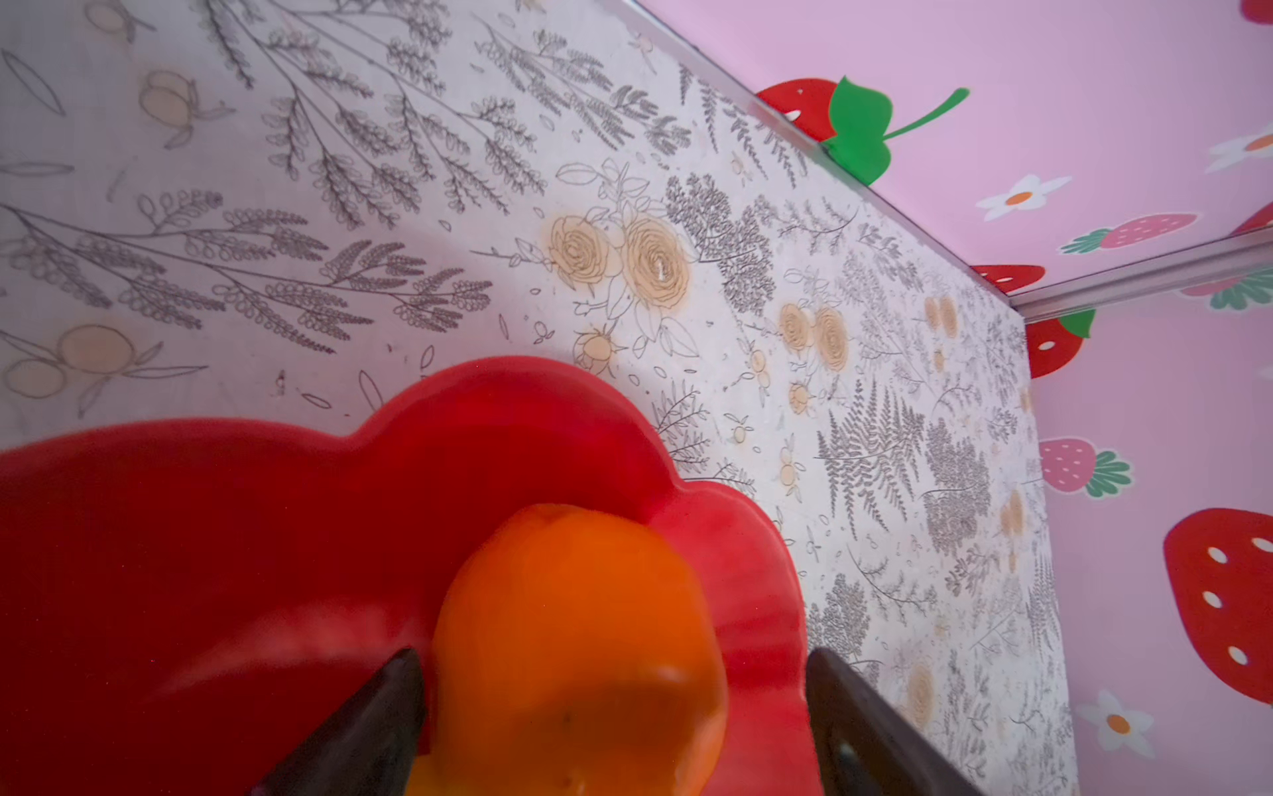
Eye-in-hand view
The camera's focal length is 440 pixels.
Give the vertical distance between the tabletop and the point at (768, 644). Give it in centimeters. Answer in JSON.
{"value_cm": 4.4}
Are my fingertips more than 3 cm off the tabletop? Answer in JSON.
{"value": true}
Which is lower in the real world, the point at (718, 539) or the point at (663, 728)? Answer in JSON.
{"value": "point at (718, 539)"}
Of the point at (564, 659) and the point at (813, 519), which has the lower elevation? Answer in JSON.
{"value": "point at (813, 519)"}
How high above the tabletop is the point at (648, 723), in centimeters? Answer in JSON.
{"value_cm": 7.3}
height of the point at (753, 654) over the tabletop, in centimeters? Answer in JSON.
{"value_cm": 4.2}
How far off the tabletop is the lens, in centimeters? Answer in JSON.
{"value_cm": 14.9}
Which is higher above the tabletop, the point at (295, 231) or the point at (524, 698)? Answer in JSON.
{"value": "point at (524, 698)"}
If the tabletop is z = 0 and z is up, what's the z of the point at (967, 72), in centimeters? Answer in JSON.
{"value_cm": 7.3}
